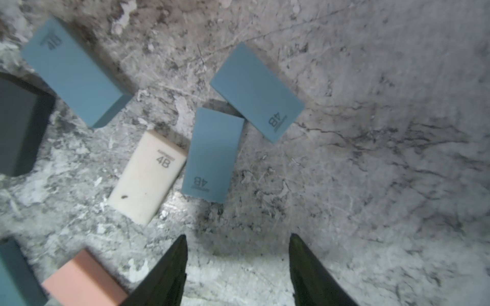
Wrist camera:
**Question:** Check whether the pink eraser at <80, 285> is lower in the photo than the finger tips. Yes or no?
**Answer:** yes

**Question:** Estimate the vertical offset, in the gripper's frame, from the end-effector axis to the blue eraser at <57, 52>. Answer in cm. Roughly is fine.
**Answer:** up: 9

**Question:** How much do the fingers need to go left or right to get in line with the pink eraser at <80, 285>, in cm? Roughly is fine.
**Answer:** left: 9

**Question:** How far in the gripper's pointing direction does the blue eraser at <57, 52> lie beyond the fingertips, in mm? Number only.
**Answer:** 30

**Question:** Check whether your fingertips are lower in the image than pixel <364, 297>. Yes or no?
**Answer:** no

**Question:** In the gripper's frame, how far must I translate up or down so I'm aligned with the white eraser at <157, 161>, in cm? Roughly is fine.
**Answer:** up: 4

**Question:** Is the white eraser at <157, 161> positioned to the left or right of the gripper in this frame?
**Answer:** left

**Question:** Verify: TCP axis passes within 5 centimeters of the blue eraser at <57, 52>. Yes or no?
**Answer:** no

